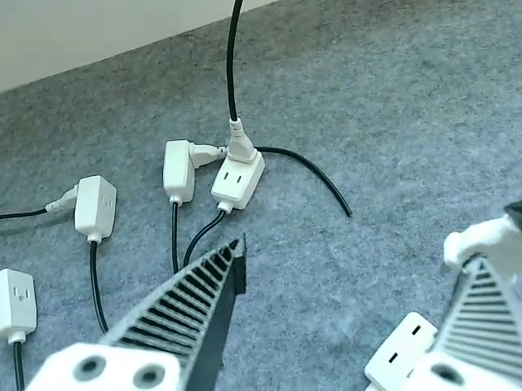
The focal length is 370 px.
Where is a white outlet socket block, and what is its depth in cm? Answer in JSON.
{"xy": [238, 178], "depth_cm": 29.6}
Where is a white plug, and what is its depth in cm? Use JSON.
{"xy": [185, 156], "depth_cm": 30.9}
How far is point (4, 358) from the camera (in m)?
0.28
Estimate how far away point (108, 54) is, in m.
0.44
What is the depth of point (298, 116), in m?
0.34
